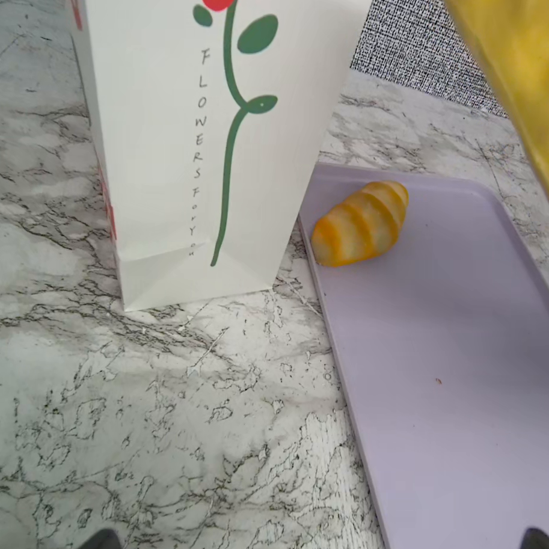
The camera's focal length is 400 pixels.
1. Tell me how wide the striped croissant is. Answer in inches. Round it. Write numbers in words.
two inches
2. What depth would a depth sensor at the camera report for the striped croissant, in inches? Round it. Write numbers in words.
fourteen inches
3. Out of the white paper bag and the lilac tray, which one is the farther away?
the lilac tray
